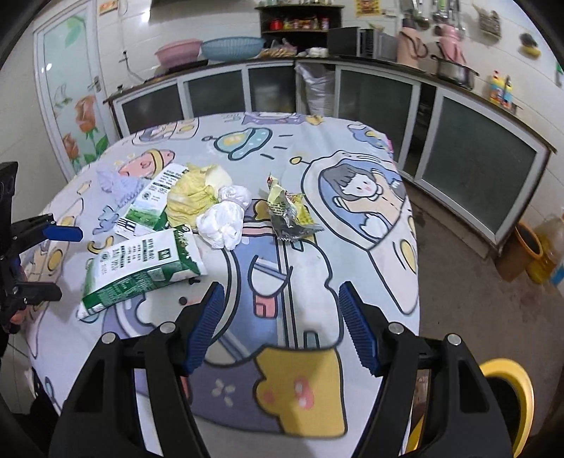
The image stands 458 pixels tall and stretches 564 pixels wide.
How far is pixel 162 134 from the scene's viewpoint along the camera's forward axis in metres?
0.55

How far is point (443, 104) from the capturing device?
0.68 meters

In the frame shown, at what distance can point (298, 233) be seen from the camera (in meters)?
0.22

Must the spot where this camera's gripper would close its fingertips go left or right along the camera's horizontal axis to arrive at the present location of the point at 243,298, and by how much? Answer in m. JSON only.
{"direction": "left", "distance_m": 0.036}

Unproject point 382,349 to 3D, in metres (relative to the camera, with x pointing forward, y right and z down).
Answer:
(0.065, 0.037, 0.045)

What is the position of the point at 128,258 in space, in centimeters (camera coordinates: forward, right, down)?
(18.5, -16.1, 3.0)

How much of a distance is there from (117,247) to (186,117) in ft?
4.53

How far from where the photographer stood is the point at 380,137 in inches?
18.73

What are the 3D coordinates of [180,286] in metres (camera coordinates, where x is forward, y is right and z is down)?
(0.201, -0.104, 0.059)

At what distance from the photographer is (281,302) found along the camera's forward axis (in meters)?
0.19

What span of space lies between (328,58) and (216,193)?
1482 mm

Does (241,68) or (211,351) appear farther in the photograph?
(241,68)

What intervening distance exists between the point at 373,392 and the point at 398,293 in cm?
10.3

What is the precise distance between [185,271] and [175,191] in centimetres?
11.3

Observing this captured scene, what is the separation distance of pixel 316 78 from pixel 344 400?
5.819 feet

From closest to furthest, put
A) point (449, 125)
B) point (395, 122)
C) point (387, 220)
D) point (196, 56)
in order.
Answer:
1. point (387, 220)
2. point (449, 125)
3. point (395, 122)
4. point (196, 56)

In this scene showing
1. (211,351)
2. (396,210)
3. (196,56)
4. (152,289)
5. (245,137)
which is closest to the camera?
(211,351)

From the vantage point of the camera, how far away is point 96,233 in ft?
0.83

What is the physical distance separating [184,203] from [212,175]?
0.209 feet

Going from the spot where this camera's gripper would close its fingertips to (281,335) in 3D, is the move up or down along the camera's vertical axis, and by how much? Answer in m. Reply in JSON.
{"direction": "down", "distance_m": 0.052}

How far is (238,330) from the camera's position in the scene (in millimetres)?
169

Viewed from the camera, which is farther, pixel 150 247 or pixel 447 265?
pixel 447 265

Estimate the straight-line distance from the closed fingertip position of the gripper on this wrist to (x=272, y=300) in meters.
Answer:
0.07

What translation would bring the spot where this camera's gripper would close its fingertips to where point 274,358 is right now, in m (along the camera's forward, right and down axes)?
(0.021, -0.007, 0.066)

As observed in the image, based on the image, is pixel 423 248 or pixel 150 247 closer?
pixel 150 247

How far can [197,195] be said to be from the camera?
262mm

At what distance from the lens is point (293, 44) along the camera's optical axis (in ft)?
5.01
